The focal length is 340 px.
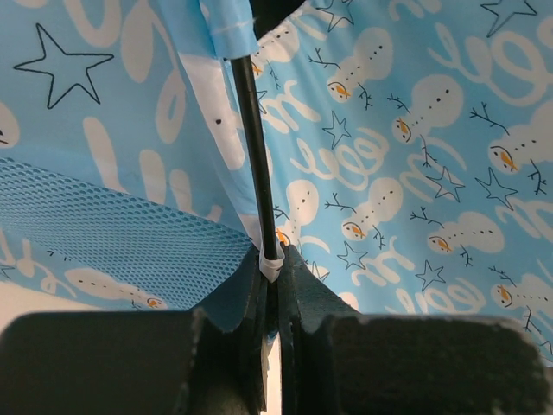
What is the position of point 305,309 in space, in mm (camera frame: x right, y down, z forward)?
(7, 21, 78)

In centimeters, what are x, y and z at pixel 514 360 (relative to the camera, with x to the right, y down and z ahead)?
(2.2, 1.3, 3.1)

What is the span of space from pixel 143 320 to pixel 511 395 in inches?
1.38

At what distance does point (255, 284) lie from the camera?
99 millimetres

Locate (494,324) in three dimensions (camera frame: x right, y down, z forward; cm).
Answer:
(2.2, 1.1, 3.4)

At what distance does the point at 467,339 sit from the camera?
0.033 metres

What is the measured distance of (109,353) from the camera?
0.106ft

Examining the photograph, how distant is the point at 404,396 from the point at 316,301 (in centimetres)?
5.6

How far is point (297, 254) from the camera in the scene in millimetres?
129

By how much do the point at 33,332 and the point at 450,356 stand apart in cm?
4.1

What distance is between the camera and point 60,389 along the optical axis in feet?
0.100

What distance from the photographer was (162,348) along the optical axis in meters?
0.032

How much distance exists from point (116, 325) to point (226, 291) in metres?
0.059

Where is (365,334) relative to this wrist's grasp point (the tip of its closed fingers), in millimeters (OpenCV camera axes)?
(11, -6, -116)

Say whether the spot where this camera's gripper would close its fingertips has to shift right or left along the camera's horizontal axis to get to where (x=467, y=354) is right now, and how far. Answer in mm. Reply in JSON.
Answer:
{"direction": "right", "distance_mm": 20}

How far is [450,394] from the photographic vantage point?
3.0 centimetres

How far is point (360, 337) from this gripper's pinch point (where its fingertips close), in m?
0.117

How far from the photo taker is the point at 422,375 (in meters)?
0.031

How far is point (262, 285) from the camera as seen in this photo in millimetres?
102
